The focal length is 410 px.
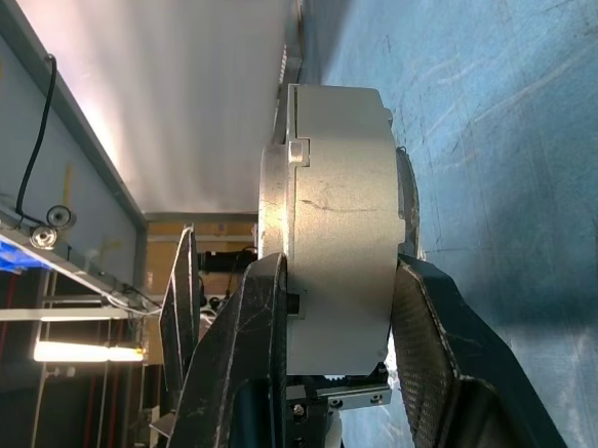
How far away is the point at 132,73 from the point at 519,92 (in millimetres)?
826

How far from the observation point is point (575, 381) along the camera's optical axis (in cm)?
12.7

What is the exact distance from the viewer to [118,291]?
3.272 ft

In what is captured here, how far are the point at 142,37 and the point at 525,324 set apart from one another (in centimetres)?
80.5

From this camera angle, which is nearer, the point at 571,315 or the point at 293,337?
the point at 293,337

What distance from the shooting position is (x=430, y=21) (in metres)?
0.224

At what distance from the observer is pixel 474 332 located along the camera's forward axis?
0.224 feet

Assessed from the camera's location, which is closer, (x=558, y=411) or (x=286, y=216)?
(x=286, y=216)

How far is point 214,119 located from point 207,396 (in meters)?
0.986

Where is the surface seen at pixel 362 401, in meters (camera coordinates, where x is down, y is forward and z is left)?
(0.080, 0.183, -0.029)

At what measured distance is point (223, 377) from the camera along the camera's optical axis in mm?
62

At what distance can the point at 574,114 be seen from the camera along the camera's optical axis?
12.8 centimetres

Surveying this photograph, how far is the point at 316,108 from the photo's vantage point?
0.353ft

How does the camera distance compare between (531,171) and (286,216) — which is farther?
(531,171)

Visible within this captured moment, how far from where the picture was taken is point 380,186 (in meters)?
0.093

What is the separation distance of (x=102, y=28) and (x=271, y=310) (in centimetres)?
82.2

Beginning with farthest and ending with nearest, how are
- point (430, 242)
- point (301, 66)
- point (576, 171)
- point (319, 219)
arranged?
point (301, 66) → point (430, 242) → point (576, 171) → point (319, 219)

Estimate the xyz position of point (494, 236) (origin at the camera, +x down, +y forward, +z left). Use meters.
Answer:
(0.005, 0.166, -0.080)

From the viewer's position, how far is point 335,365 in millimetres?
101

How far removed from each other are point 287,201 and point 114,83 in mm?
880

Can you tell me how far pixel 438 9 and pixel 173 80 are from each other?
745mm

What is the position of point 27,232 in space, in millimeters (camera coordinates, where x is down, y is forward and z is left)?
(12, 578, 399)

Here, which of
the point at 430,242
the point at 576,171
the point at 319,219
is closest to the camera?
the point at 319,219
